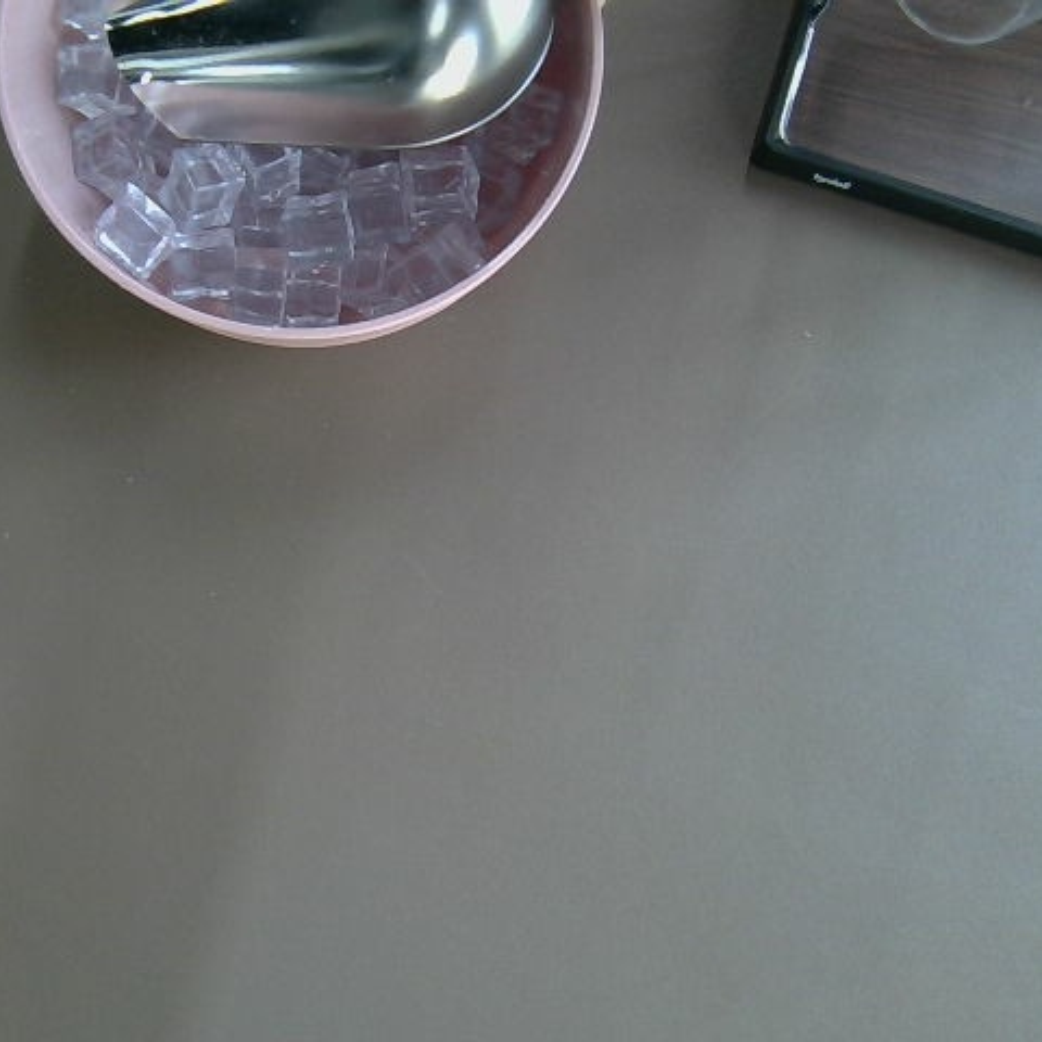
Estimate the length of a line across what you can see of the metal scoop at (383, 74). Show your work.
Real span ≈ 14.1 cm
Opposite edges: (124, 74), (535, 74)
Apparent span = 535 − 124 = 411 px
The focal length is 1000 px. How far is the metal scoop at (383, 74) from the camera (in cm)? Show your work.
Distance from the camera = focal length × real span / apparent span = 1000 × 14.1 / 411 = 34.3 cm
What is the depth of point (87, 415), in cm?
41.1
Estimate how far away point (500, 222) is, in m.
0.359
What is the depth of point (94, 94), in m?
0.360
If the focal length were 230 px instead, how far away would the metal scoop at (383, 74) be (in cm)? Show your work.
Distance from the camera = focal length × real span / apparent span = 230 × 14.1 / 411 = 7.9 cm
